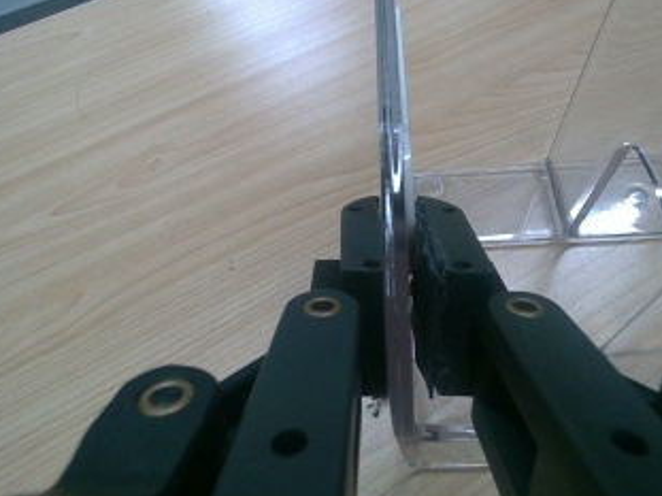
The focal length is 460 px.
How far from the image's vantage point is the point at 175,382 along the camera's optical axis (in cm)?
6.4

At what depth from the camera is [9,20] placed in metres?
1.086

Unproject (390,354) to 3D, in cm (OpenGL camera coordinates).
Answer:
(1.1, -1.9, -8.2)

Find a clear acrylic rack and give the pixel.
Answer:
(652, 190)

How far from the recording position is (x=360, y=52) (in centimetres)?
30.1

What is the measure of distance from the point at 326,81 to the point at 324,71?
1.1cm

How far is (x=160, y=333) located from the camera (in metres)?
0.224

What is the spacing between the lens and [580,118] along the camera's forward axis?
242mm

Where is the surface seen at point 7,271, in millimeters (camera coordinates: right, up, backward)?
(-170, -12, -256)

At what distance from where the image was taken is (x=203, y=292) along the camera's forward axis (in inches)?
9.08

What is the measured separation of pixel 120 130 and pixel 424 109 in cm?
18.8

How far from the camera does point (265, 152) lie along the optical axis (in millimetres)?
270

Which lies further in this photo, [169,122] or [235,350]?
[169,122]

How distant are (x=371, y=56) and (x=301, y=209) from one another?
123mm

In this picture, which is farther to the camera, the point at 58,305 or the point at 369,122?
the point at 369,122

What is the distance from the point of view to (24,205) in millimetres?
278

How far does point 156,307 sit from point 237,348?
0.158 feet
